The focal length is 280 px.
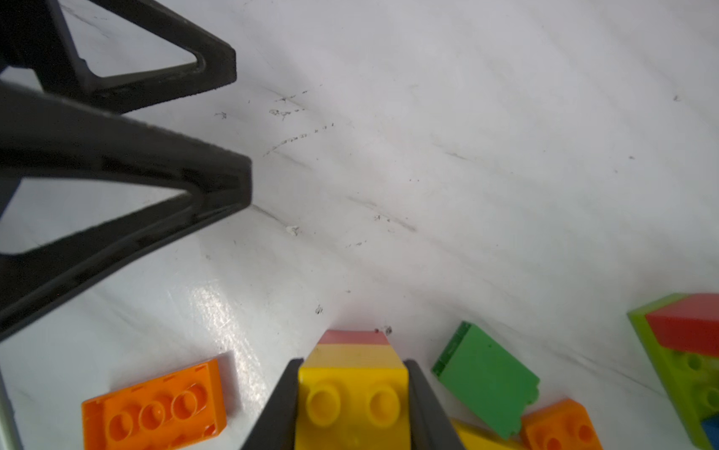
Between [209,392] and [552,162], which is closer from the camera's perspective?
[209,392]

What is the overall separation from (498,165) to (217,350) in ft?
0.63

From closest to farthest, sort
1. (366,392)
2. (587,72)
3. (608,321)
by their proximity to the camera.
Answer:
1. (366,392)
2. (608,321)
3. (587,72)

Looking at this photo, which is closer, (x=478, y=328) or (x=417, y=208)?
(x=478, y=328)

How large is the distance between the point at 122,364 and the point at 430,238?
181 millimetres

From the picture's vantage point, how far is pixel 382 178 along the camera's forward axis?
0.566 feet

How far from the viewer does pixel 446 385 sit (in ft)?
0.45

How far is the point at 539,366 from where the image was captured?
154mm

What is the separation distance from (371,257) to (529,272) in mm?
90

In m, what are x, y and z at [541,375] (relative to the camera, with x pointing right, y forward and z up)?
(0.096, 0.153, -0.074)

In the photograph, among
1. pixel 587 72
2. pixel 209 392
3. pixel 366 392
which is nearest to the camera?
pixel 366 392

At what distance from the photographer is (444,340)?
155 millimetres

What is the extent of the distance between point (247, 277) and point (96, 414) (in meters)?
0.09

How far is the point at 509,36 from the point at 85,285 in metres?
0.25

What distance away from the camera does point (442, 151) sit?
176 millimetres

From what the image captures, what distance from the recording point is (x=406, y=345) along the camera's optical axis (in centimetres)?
15.4

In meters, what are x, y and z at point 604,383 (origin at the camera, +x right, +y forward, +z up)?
(0.128, 0.153, -0.077)

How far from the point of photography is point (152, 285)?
0.16 metres

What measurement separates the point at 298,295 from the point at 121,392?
9.3cm

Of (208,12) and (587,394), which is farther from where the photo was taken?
(208,12)

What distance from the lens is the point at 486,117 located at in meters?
0.18

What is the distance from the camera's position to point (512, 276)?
16.2cm

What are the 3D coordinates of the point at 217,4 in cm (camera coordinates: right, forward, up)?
(-10.1, 19.6, 14.5)
